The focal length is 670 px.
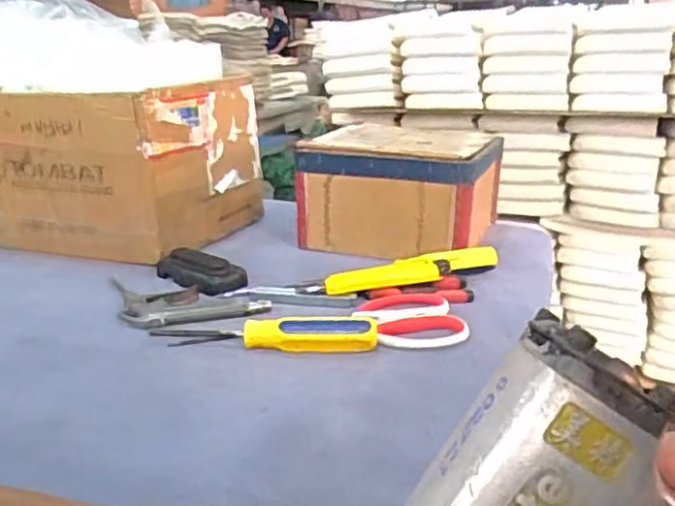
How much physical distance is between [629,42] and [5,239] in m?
1.39

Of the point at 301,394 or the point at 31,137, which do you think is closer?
the point at 301,394

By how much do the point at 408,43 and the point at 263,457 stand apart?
1506mm

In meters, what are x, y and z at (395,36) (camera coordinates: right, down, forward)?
(0.155, -0.583, 1.799)

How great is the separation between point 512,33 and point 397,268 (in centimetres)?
120.2

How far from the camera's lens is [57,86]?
188.1cm

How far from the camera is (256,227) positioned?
0.91m

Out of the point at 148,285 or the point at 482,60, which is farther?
the point at 482,60

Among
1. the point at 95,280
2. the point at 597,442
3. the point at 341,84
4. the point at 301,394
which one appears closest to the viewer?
the point at 597,442

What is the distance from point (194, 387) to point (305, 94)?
8.177ft

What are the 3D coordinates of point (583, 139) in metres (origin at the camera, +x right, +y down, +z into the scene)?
(0.616, -0.286, 1.685)

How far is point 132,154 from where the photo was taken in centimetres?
71.9

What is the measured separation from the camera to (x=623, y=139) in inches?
64.27

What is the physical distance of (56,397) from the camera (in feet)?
1.58

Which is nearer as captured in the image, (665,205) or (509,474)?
(509,474)

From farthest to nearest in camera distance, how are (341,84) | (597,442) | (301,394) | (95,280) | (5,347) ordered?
(341,84) > (95,280) > (5,347) > (301,394) > (597,442)

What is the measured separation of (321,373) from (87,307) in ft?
0.83

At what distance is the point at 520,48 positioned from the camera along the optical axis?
167.7 centimetres

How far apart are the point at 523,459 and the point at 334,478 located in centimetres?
24.0

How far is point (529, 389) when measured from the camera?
200 millimetres

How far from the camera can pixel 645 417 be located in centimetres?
19.6

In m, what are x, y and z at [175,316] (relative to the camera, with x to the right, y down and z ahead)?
(-0.153, 0.060, 0.622)

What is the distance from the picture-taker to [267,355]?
564 millimetres
